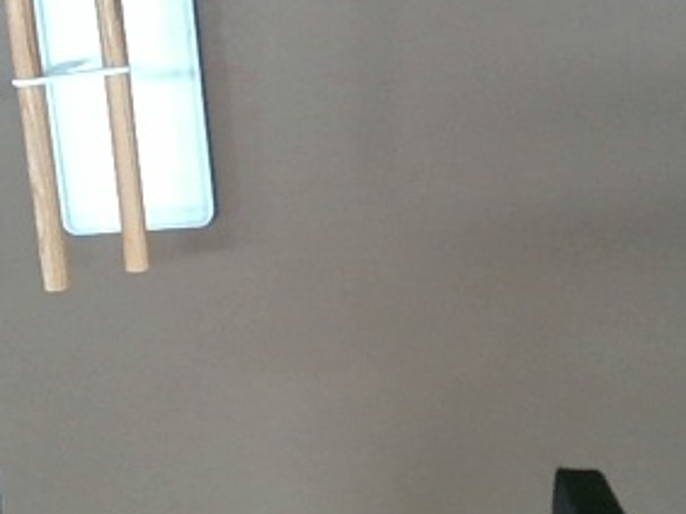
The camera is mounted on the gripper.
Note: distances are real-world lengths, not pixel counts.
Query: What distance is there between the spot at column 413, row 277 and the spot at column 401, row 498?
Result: About 16.9 cm.
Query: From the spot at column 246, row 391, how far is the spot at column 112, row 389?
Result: About 9.7 cm.
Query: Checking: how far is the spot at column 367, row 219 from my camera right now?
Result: About 65.3 cm.
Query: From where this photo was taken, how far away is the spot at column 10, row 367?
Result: About 68.8 cm.
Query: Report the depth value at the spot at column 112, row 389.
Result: About 69.1 cm.
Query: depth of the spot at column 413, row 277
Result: About 66.4 cm.
